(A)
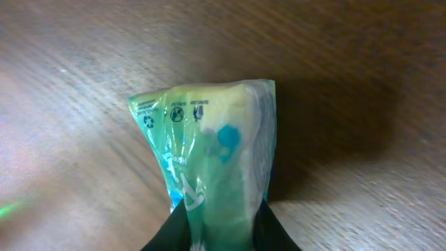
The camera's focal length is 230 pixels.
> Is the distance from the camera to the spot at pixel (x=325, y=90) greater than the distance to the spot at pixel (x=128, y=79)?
No
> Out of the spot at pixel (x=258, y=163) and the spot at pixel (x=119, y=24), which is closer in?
spot at pixel (x=258, y=163)
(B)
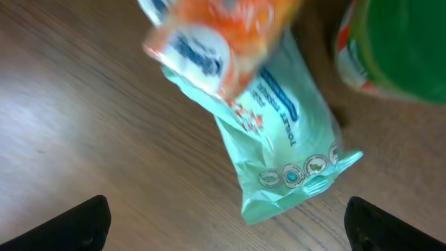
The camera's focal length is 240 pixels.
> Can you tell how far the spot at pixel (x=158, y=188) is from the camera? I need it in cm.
19.2
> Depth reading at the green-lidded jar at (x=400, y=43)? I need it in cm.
7.7
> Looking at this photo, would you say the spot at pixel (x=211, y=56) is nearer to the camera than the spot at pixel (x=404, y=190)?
Yes
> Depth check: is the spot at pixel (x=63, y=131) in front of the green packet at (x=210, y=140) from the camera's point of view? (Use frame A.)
No
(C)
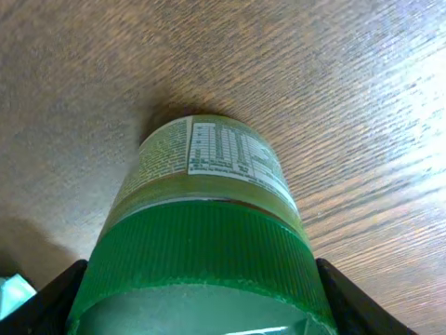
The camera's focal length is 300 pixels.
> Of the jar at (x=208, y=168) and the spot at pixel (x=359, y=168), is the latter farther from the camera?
Yes
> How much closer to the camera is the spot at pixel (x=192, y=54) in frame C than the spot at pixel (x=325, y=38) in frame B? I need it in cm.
3.9
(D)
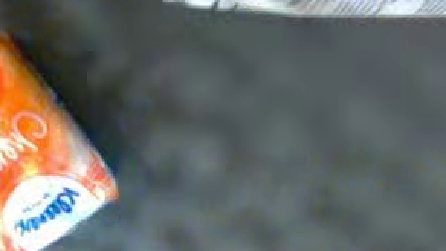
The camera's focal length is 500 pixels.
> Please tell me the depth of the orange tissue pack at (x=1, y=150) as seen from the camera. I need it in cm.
16.8
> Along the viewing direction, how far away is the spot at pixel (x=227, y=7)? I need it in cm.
18.7
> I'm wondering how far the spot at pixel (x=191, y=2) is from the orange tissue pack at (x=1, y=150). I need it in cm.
8.7
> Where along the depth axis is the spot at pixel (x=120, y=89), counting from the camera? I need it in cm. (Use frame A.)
12.1
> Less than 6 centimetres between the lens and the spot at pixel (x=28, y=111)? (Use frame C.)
No
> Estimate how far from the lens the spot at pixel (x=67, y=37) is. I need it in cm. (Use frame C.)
10.8
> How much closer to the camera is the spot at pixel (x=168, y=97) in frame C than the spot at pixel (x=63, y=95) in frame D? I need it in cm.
7.1
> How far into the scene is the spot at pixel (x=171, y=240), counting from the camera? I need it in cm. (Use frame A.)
6.0
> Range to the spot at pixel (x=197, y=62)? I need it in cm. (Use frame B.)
11.2
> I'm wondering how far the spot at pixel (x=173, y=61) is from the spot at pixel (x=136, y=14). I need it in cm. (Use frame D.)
2.2
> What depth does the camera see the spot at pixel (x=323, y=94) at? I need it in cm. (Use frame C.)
12.4
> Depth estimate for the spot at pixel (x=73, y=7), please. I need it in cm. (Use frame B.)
17.6
